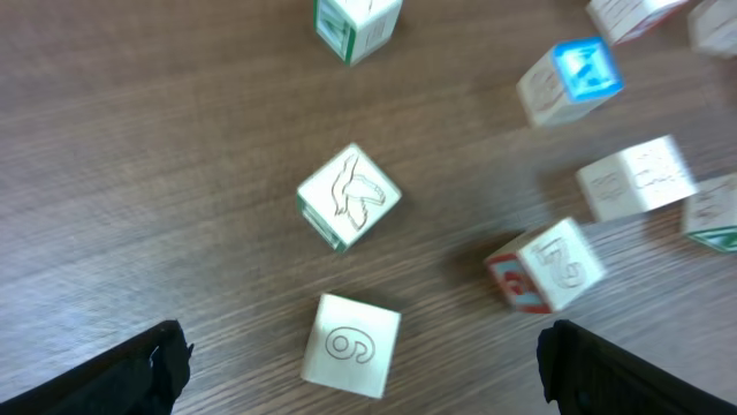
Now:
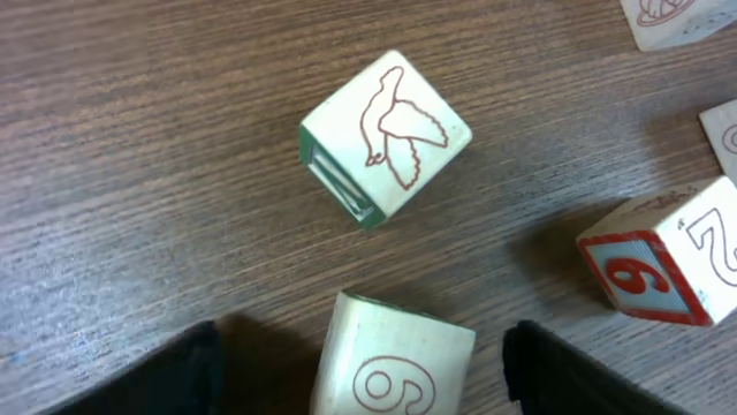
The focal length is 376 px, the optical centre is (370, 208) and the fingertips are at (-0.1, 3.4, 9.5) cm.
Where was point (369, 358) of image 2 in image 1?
[335, 328]
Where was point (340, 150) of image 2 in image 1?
[319, 206]
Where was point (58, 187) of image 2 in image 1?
[143, 227]
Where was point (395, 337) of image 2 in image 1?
[350, 316]
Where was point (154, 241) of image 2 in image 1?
[203, 262]
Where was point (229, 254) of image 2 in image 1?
[251, 270]
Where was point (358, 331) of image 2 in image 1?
[328, 313]
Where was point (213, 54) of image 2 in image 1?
[241, 139]
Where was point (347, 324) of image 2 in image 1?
[322, 309]
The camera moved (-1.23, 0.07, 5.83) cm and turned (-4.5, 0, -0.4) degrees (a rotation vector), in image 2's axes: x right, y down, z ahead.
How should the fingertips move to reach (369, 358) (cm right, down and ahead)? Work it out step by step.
Match in image 1: (335, 328)
Lens distortion: small
Without the rotation = (335, 328) rotated by (4.5, 0, 0.4) degrees = (335, 296)
Parallax in y = 296 − 358 = -62 px
Pixels from centre = 296 − 208 = 88 px
Depth = (focal length × move down − pixels from centre × move ahead) / parallax = (376 × 0.07 − 88 × 5.83) / (-62) = (26.32 − 513.04) / (-62) = -486.72 / (-62) = 7.9 cm
Right of the camera = (x − centre x) × depth / focal length = (369 − 370) × 7.9 / 376 = 0.0 cm
Down from the camera = (y − centre y) × depth / focal length = (358 − 208) × 7.9 / 376 = 3.2 cm
Offset = (right, down, depth) − fingertips = (0.0, 3.2, 7.9) − (-0.1, 3.4, 9.5) = (0.1, -0.2, -1.6) cm
Would the fingertips close on that exact spot? yes
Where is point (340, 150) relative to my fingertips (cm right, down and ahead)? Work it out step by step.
Match in image 1: (319, 206)
Lens distortion: small
Without the rotation = (319, 206) rotated by (4.5, 0, 0.4) degrees = (319, 176)
Parallax in y = 176 − 150 = 26 px
Pixels from centre = 176 − 208 = -32 px
Depth = (focal length × move down − pixels from centre × move ahead) / parallax = (376 × 0.07 − (-32) × 5.83) / 26 = (26.32 − (-186.56)) / 26 = 212.88 / 26 = 8.2 cm
Right of the camera = (x − centre x) × depth / focal length = (340 − 370) × 8.2 / 376 = -0.7 cm
Down from the camera = (y − centre y) × depth / focal length = (150 − 208) × 8.2 / 376 = -1.3 cm
Offset = (right, down, depth) − fingertips = (-0.7, -1.3, 8.2) − (-0.1, 3.4, 9.5) = (-0.6, -4.7, -1.3) cm
Would the fingertips close on that exact spot? no
